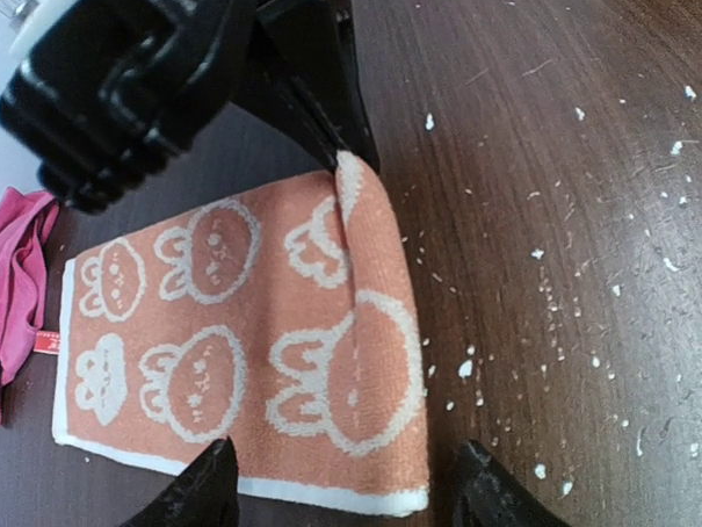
For it to be horizontally centred in the picture, the pink towel @ 9,280 would have to travel to the right.
Horizontally, the cloth @ 252,318 falls on this side of the gripper in the photo: left
the depth move for the cloth @ 252,318 to reach the pink towel @ 9,280, relative to the camera, is farther
